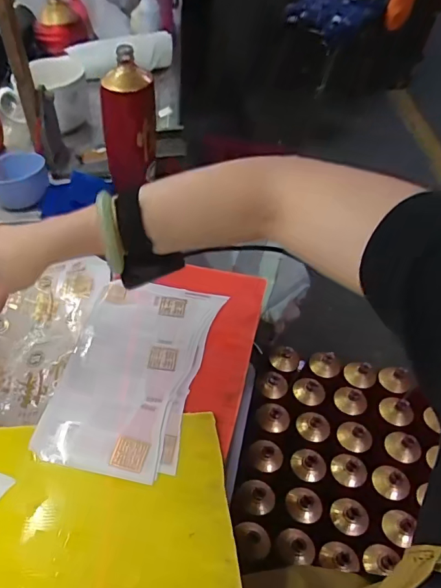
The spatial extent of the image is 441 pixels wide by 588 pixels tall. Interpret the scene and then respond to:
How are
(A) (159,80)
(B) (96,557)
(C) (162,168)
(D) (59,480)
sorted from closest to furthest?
(B) (96,557) < (D) (59,480) < (C) (162,168) < (A) (159,80)

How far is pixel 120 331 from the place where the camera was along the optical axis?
54.2 centimetres

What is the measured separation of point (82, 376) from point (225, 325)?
20.7cm

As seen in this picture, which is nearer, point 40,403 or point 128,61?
point 40,403

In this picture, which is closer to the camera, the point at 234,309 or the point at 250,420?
the point at 234,309

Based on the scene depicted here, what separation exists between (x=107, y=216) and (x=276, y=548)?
67.6 centimetres

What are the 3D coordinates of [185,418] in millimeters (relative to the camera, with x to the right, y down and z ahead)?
(-40, 146, 451)

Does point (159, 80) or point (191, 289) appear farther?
point (159, 80)

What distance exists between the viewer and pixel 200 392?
48.8 cm

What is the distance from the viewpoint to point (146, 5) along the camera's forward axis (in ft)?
4.07

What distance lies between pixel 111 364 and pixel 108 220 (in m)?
0.18

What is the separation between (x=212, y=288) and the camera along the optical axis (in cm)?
61.5

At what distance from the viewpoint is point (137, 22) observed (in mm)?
1261

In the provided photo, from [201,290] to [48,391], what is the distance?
0.883 feet

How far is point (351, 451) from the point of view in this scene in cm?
94.8

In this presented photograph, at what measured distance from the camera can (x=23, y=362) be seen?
609mm

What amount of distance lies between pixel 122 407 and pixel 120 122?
452mm

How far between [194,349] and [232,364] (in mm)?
53

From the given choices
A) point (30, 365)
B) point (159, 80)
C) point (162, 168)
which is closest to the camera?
point (30, 365)

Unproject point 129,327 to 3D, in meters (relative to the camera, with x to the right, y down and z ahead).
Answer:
(-0.124, 0.051, 0.548)

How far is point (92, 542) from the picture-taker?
337mm

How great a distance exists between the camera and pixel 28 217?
0.74 m

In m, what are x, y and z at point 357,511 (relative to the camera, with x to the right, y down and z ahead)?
(0.282, 0.449, 0.808)
